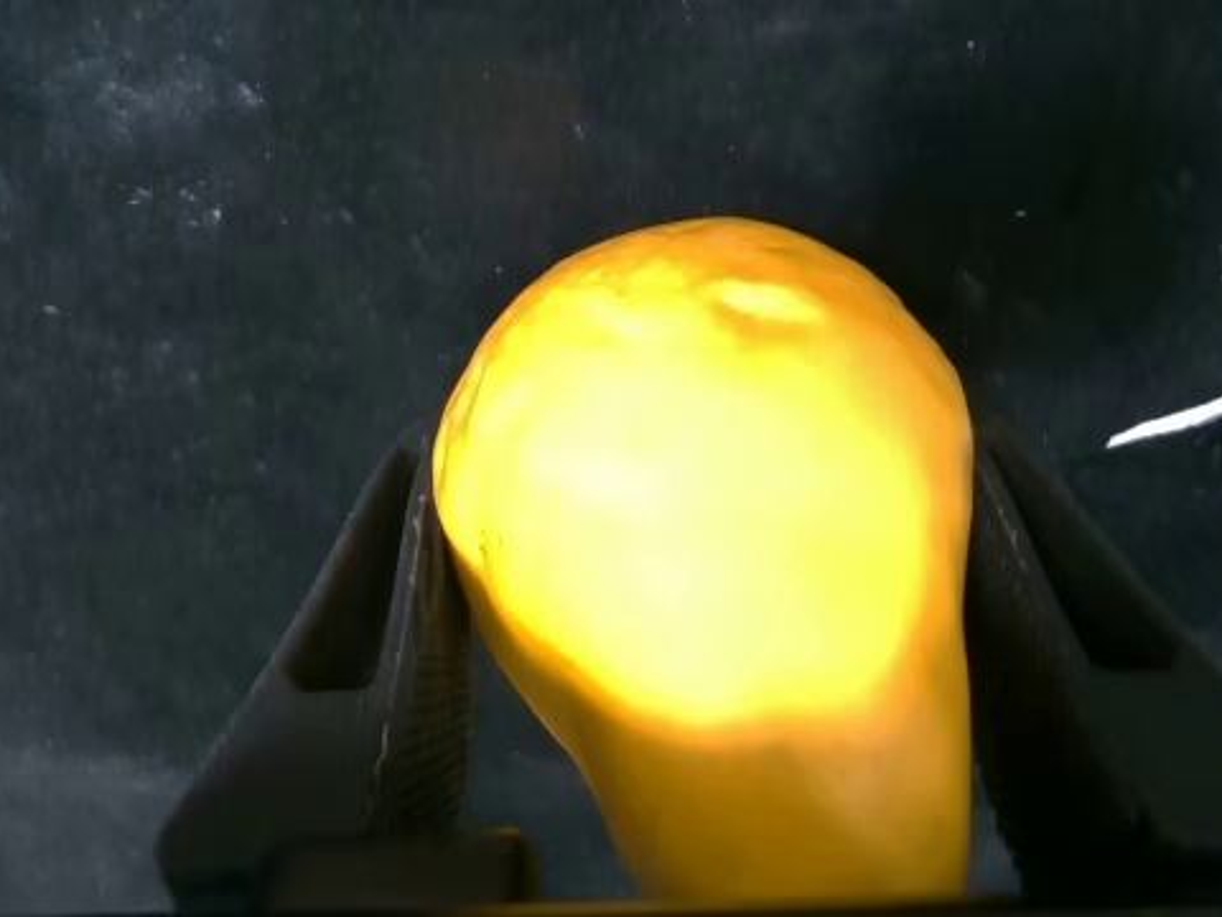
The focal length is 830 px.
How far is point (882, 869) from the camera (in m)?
0.073
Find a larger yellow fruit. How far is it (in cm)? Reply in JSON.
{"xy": [701, 457], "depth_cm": 8.1}
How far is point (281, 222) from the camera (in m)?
0.119
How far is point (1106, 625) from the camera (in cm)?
8.4
